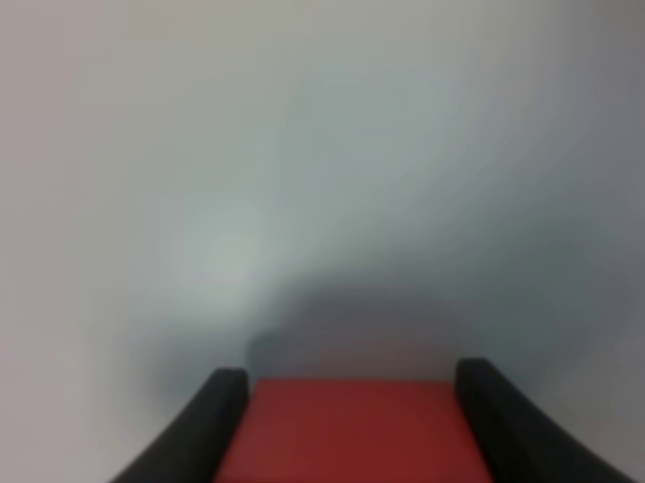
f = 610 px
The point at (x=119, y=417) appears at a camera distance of 15 cm.
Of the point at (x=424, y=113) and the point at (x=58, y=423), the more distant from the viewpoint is the point at (x=58, y=423).
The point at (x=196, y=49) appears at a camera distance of 14 cm.
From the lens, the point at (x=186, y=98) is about 14 cm away.
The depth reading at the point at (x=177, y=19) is 14 cm.
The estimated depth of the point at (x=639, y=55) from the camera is 12 cm.
